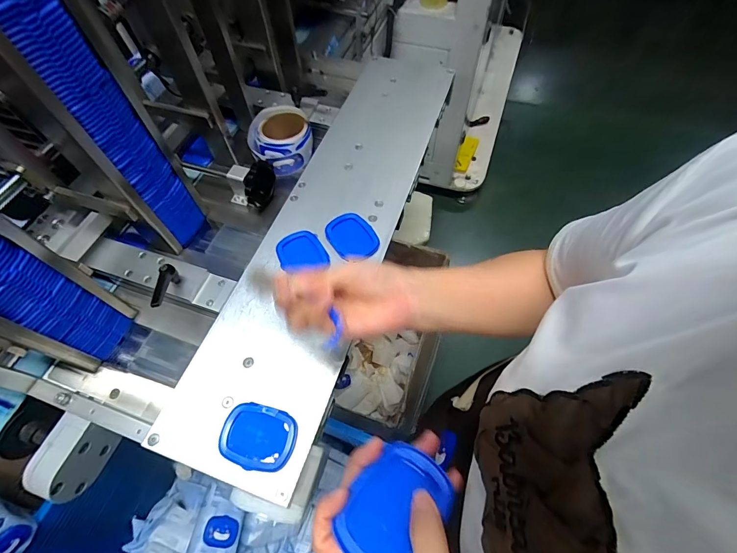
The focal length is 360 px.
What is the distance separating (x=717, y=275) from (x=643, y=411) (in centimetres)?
7.7

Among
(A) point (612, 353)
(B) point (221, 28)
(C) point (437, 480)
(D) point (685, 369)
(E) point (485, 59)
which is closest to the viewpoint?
(D) point (685, 369)

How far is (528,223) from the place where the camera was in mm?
1976

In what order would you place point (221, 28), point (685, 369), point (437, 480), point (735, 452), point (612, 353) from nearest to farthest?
1. point (735, 452)
2. point (685, 369)
3. point (612, 353)
4. point (437, 480)
5. point (221, 28)

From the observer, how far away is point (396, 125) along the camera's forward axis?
0.668m

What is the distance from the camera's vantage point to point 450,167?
1.678 meters

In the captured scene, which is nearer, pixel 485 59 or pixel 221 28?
pixel 221 28

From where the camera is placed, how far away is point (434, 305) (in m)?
0.334

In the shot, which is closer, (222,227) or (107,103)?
(107,103)

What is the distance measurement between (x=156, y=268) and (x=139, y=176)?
0.124 meters

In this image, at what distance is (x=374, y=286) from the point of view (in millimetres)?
319

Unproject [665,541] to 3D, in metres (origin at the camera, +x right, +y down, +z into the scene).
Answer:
(0.136, 0.122, 0.167)

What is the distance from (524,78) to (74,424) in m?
2.837

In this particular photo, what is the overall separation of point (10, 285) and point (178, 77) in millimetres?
355

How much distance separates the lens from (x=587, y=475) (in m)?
0.199

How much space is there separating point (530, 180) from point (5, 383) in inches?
86.31

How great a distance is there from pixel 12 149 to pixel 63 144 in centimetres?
10.2

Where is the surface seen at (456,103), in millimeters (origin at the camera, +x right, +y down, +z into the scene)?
(349, -681, 1433)

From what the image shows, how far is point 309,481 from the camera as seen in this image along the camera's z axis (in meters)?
0.388

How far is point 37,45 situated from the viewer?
32.9cm

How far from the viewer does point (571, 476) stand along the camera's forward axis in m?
0.203

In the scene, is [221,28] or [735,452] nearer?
[735,452]

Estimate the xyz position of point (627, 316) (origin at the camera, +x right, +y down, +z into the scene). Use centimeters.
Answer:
(14.9, 2.3, 20.9)
